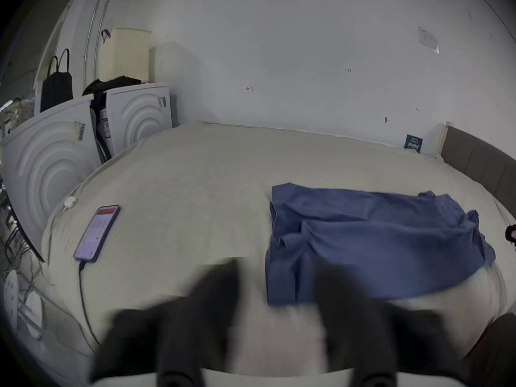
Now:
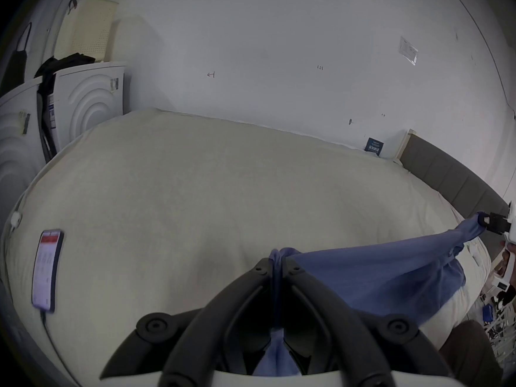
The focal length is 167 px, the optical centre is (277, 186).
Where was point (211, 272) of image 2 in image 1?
[246, 233]
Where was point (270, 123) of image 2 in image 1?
[309, 128]
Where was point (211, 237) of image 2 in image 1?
[250, 209]
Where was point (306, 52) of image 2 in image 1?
[332, 57]
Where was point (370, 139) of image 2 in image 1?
[408, 136]
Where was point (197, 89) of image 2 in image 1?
[238, 102]
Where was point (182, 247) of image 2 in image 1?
[225, 215]
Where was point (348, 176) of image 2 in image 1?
[383, 168]
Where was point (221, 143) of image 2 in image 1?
[263, 144]
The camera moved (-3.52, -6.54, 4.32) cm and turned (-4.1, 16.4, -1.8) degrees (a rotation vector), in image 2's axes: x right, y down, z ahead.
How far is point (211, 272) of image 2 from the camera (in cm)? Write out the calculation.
Same point in image 1: (246, 233)
Lens distortion: too large to triangulate
Depth by eye ≈ 20.7 cm
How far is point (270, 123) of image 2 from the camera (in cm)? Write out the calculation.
Same point in image 1: (309, 128)
Lens distortion: small
Corrected for the turn = (309, 128) rotated by (4.1, -16.4, 1.8) degrees = (263, 115)
Parallax in y = 115 - 123 = -8 px, too small to triangulate
Depth by eye ≈ 104.8 cm
